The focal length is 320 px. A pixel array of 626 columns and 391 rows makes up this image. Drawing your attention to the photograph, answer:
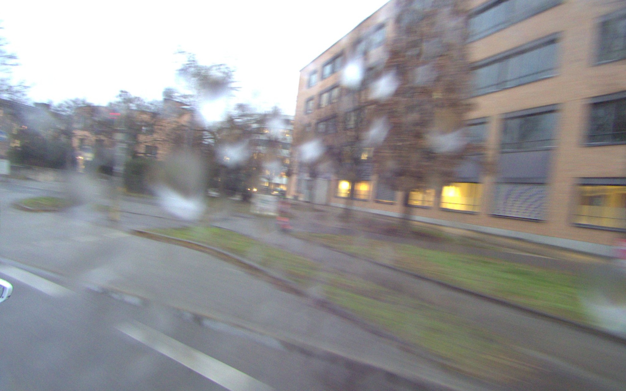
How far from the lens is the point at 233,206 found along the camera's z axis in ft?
63.5

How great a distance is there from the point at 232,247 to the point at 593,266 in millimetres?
11952

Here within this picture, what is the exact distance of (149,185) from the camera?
64.3 ft

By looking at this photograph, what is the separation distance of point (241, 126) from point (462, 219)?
15199 mm

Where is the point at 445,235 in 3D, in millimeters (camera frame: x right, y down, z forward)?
(6126, 1390, 15053)

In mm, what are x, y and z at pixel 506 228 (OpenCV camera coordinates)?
(10444, 1283, 17466)

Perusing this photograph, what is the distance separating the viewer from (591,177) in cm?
1419

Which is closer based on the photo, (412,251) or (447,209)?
(412,251)

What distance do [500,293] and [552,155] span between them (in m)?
13.4

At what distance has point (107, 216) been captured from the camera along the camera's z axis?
34.8 feet

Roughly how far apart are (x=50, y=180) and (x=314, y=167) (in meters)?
22.8

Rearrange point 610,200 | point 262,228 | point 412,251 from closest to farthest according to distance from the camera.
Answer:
point 412,251, point 262,228, point 610,200

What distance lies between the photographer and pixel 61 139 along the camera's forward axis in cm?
2477

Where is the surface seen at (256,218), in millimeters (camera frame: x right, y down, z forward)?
(-2579, 595, 14406)

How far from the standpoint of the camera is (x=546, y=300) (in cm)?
574

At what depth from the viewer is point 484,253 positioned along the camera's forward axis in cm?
1154

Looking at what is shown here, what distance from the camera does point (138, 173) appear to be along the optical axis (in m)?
19.4

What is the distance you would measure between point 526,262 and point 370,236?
5.24 metres

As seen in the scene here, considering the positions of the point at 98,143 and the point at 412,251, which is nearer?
the point at 412,251

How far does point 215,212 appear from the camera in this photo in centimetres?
1489

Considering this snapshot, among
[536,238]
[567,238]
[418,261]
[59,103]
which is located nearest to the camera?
[418,261]

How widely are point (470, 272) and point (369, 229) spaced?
7.30 m

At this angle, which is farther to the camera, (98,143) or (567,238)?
(98,143)
